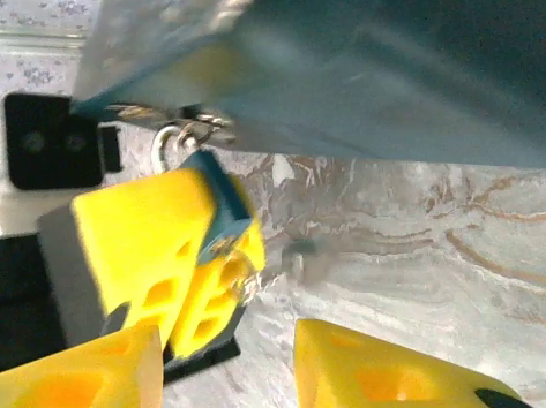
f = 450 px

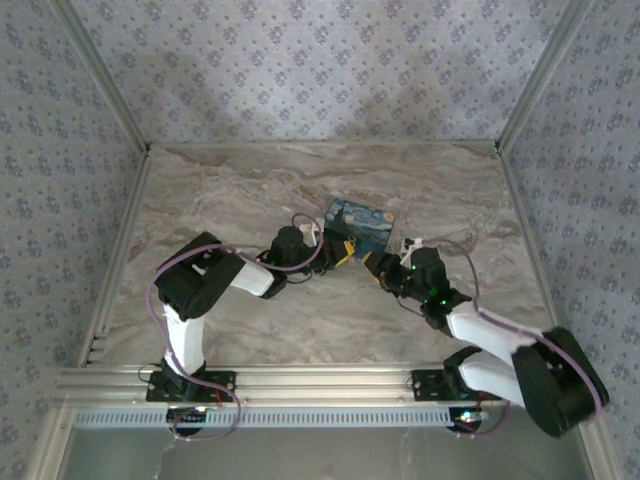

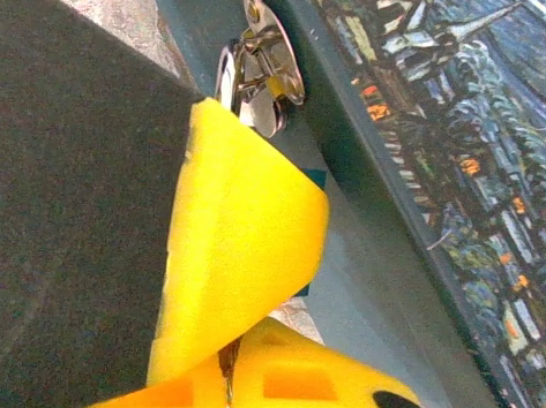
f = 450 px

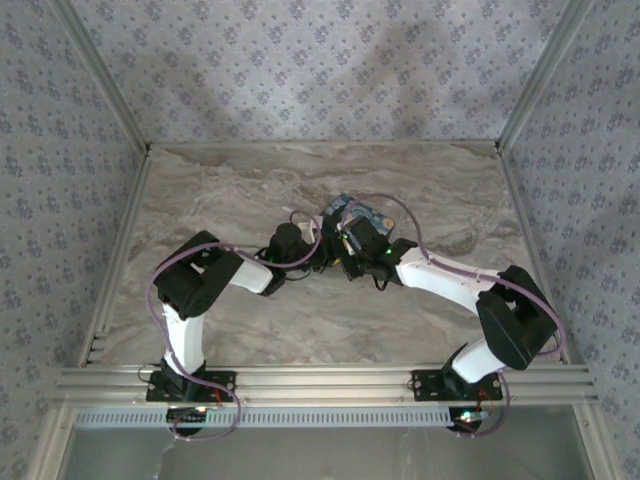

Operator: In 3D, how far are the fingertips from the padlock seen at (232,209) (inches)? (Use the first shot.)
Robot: About 1.4 inches.
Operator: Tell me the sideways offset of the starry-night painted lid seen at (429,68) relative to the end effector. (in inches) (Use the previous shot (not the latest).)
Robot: Right by 1.6 inches.
